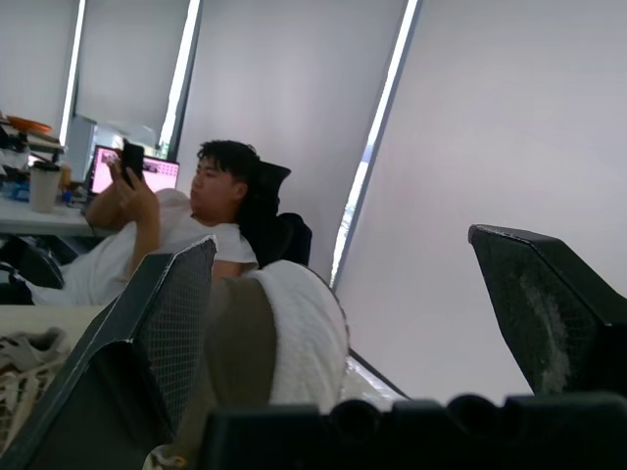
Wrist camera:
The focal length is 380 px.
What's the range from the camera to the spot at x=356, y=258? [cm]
Approx. 112.1 cm
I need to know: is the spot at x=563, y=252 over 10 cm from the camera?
No
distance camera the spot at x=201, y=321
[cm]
Approx. 9.3 cm
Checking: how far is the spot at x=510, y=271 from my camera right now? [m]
Approx. 0.084 m
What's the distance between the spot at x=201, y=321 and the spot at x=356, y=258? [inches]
Approx. 41.0 in
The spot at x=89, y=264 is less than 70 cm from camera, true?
No
